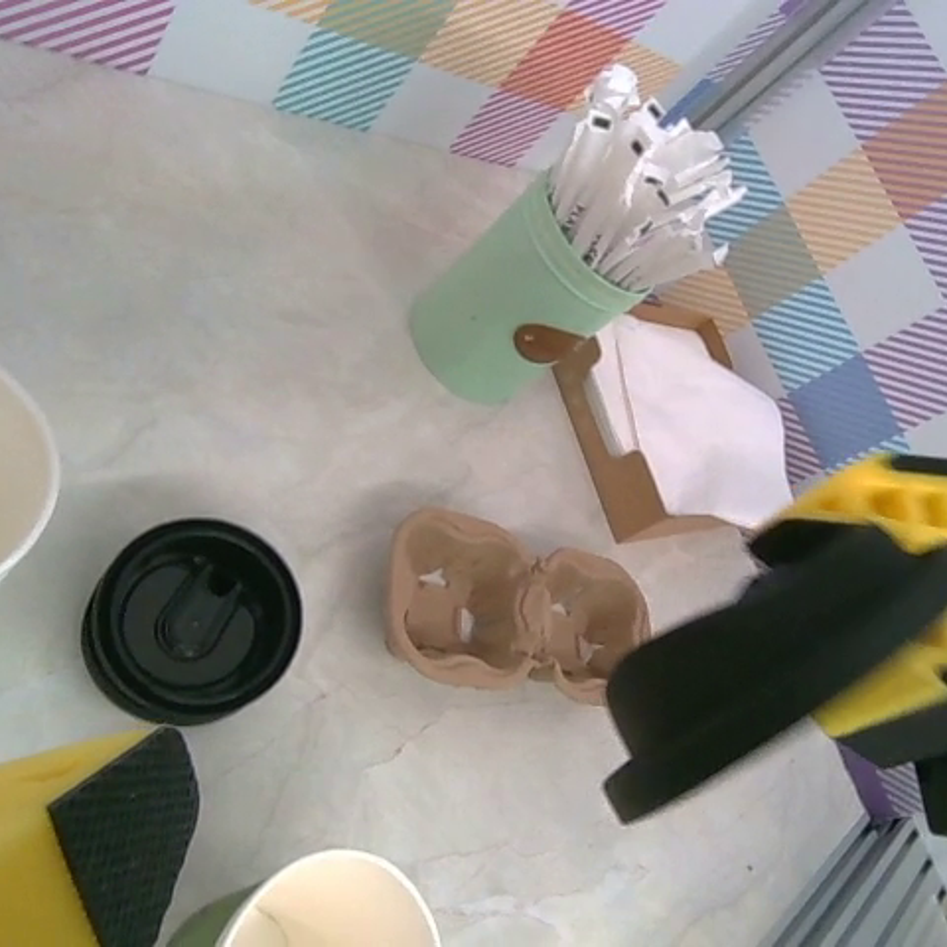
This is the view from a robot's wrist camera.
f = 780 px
Input: The gripper should back off from the cup; which way should it move sideways?
Output: right
Input: Which side of the frame must the black lid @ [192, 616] be shifted toward so it is in line with the gripper?
Output: right
Input: As seen in the frame, should the cup be carried up or down to reach the black lid?
Output: up
Input: Would the gripper's fingertips pass the cup on a forward move of 25 centimetres? True or false?
Output: true
Input: With a forward move of 37 centimetres, do the fingertips end up beyond where they'd be level with the black lid? True or false?
Output: true
